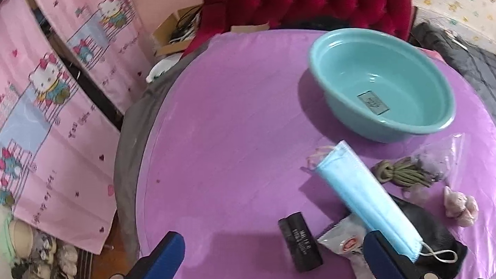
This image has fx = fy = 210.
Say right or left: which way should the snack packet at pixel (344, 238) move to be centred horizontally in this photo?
left
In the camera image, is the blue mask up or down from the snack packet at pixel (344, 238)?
up
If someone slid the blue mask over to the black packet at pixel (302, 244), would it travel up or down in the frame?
down
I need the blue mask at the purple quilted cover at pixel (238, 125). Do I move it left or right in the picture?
left
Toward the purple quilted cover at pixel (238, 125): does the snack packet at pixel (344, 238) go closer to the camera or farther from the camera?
farther
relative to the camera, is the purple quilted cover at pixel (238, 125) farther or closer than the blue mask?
farther
